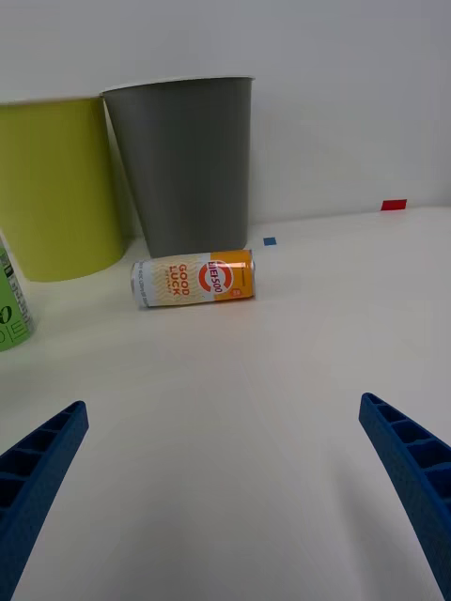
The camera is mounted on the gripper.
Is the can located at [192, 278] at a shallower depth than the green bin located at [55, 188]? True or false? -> true
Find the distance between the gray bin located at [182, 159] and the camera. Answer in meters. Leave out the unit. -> 0.457
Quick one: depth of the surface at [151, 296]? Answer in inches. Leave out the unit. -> 15.7
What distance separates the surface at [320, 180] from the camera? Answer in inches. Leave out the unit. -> 25.2
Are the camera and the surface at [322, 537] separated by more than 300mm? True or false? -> false
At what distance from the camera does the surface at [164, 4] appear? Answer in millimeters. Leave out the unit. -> 509
